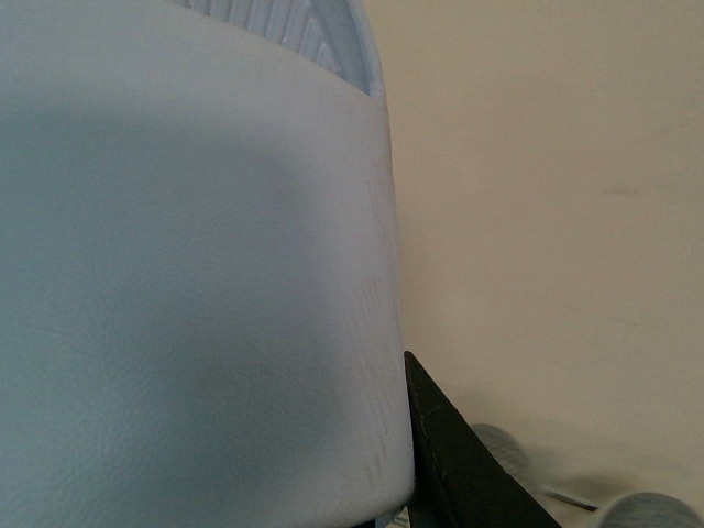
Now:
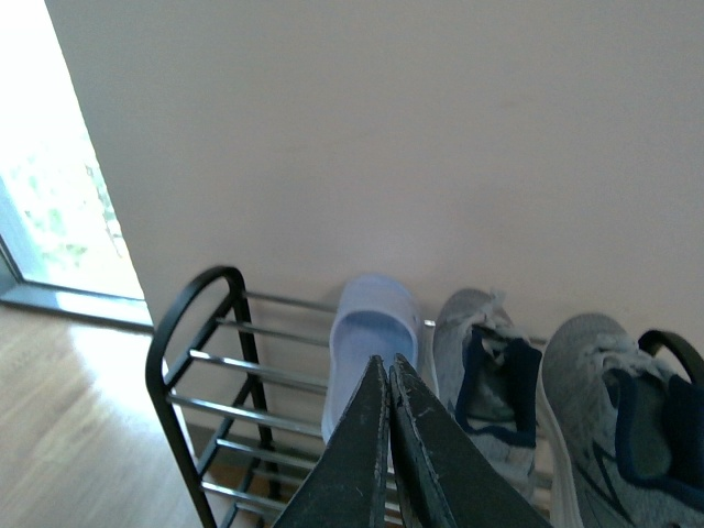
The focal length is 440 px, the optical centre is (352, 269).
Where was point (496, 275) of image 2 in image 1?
[547, 391]
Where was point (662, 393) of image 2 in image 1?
out of view
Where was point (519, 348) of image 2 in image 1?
out of view
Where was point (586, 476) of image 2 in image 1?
out of view
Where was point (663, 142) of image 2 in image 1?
out of view
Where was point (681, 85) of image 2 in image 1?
out of view
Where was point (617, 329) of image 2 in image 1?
out of view
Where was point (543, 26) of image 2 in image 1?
out of view
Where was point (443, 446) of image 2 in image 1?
on the gripper
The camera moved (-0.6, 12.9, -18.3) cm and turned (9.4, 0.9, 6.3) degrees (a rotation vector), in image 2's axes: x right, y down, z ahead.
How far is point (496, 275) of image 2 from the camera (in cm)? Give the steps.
In image 1: (547, 391)
Lens distortion: small
Corrected for the turn = (547, 391) rotated by (-9.4, -0.9, -6.3) degrees = (567, 448)
Disparity in y = 448 - 275 = 173 px
Pixels from centre = 448 - 269 = 179 px
Depth = (focal length × move down - pixels from centre × move ahead) / disparity = (440 × 12.9 - 179 × (-18.3)) / 173 = (5676 - (-3275.7)) / 173 = 8951.7 / 173 = 51.7 cm
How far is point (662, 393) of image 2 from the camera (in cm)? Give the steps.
In image 1: out of view, so can't triangulate
Depth by eye ≈ 32.3 cm
